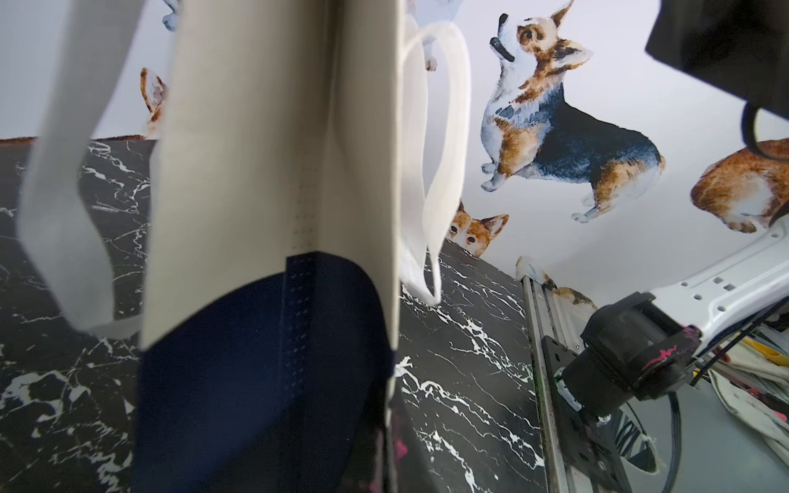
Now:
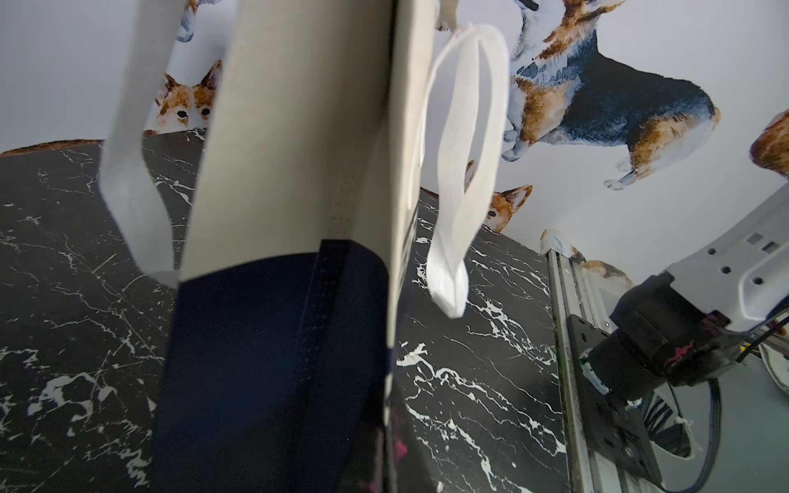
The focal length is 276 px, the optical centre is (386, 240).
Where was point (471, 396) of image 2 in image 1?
[455, 409]
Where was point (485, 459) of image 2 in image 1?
[468, 470]
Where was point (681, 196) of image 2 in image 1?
[637, 231]
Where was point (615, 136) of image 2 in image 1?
[580, 174]
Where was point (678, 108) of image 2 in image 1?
[631, 154]
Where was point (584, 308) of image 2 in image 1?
[556, 331]
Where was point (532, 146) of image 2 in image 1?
[509, 179]
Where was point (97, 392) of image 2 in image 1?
[68, 392]
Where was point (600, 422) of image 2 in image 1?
[575, 437]
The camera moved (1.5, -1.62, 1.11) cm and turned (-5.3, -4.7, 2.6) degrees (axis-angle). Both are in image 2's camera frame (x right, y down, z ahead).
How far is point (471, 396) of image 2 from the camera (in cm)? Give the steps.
Match in image 1: (455, 409)
Lens distortion: small, but non-square pixels can throw off triangulation
Depth by eye ≈ 29.2 cm
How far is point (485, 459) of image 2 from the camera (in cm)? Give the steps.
Match in image 1: (468, 470)
Lens distortion: small, but non-square pixels can throw off triangulation
Depth by eye ≈ 25.1 cm
